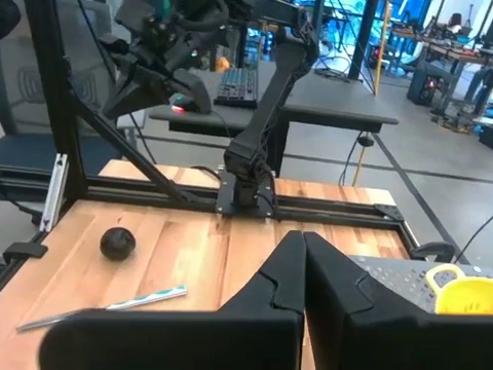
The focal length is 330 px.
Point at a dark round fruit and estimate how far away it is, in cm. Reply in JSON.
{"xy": [117, 242], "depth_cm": 57.4}
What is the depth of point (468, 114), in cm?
435.3
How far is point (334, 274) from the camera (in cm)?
7.4
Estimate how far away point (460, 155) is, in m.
3.637
